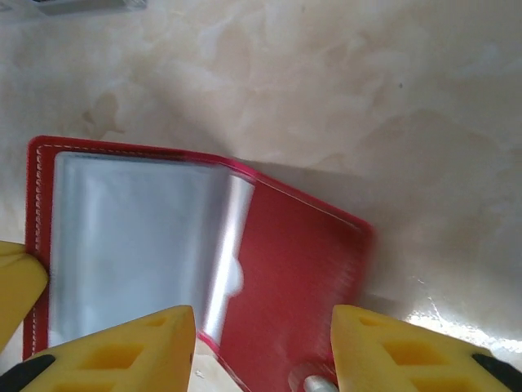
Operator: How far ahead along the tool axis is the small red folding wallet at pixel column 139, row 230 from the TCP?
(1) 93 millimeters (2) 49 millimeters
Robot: 2
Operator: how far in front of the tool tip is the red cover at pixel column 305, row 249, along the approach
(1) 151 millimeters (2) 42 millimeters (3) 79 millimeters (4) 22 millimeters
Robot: 2
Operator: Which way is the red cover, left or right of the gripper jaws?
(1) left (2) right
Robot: 2
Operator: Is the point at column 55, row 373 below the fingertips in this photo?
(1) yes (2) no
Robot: 1
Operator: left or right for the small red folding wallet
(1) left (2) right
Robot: 1
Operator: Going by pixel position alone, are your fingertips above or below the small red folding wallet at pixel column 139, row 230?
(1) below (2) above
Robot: 1
